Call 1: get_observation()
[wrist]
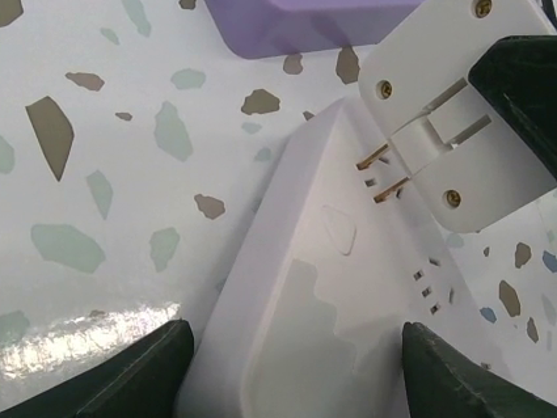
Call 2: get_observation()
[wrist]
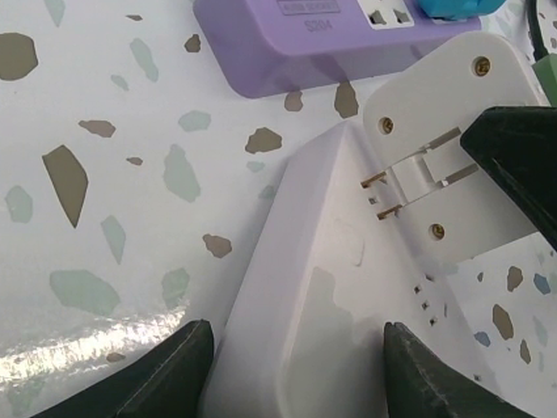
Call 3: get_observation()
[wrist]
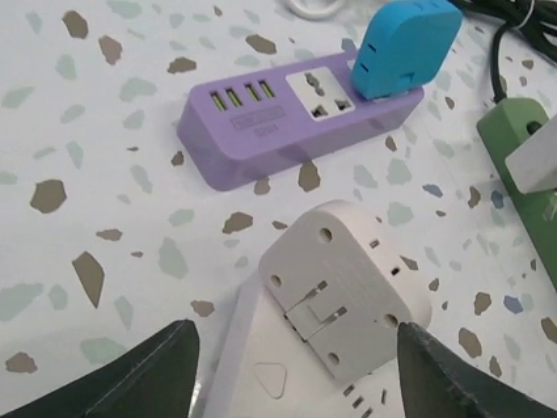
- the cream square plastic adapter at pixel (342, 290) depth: 19.1 centimeters
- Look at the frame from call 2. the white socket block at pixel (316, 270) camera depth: 14.0 centimeters
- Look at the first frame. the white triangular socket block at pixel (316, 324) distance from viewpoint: 12.9 centimeters
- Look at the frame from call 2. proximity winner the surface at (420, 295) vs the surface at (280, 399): the surface at (280, 399)
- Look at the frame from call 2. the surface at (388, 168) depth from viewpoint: 17.3 centimeters
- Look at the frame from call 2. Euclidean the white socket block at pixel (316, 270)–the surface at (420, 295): 5.9 centimeters
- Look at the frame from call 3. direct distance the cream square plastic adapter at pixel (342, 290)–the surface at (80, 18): 22.7 centimeters
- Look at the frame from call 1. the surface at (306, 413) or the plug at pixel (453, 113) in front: the surface at (306, 413)
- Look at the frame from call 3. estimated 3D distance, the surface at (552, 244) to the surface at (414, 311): 21.1 centimeters
